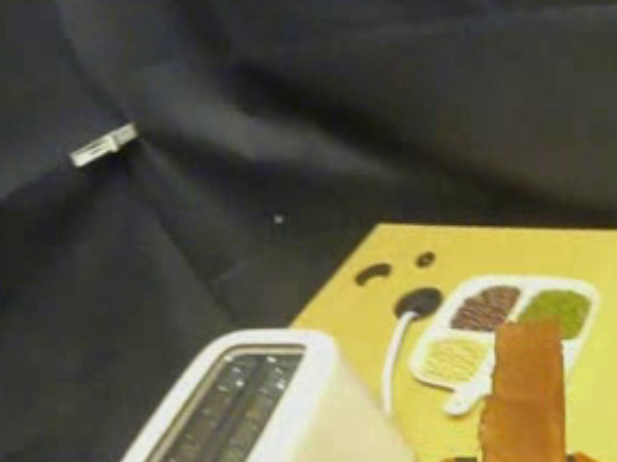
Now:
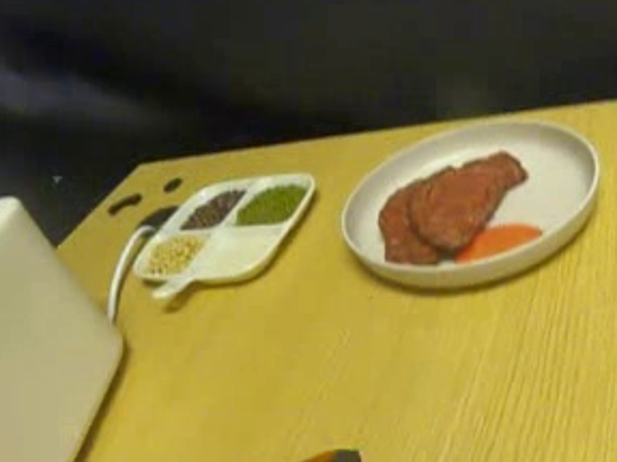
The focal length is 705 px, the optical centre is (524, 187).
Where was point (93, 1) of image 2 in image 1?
[344, 61]
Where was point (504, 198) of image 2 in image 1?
out of view
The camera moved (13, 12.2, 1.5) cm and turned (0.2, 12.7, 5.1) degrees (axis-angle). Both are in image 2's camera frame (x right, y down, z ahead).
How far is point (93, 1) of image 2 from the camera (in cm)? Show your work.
Same point in image 1: (344, 61)
Lens distortion: too large to triangulate
Estimated depth ≈ 72.8 cm
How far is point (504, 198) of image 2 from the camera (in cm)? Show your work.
Same point in image 1: out of view, so can't triangulate
Estimated depth ≈ 56.2 cm
